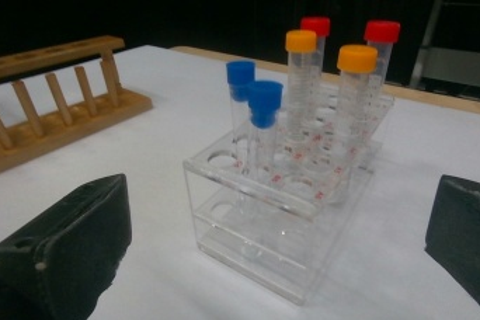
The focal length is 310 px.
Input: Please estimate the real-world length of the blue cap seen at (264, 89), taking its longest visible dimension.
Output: Roughly 0.022 m at its longest.
